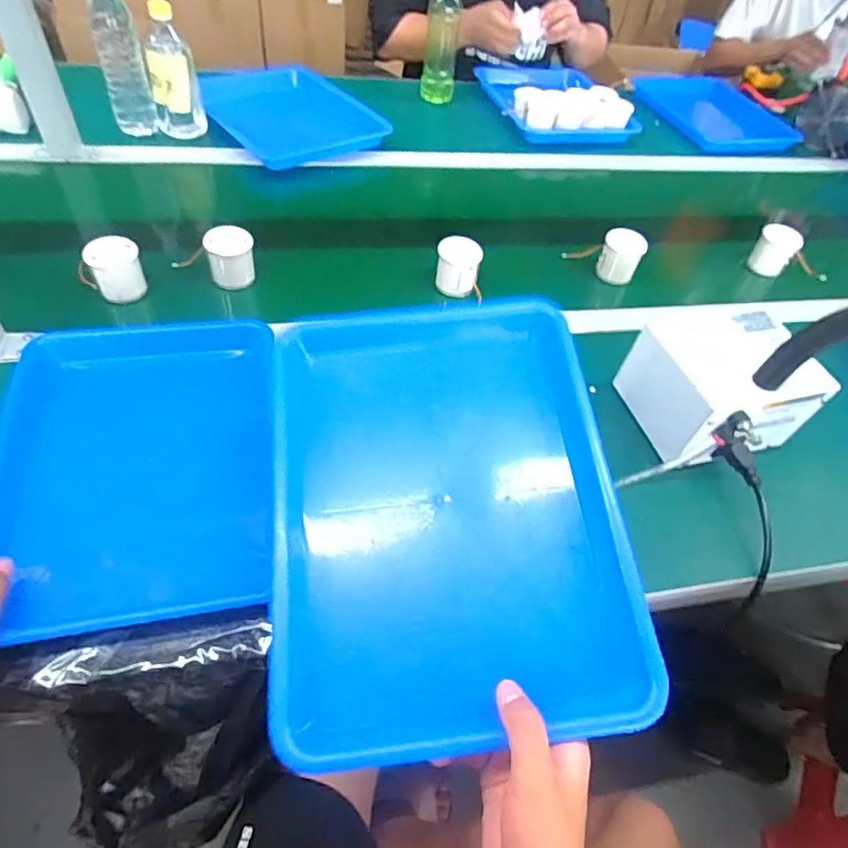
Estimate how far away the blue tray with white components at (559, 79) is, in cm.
117.3
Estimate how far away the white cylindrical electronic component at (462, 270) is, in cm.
75.8
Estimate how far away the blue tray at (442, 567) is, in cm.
44.1
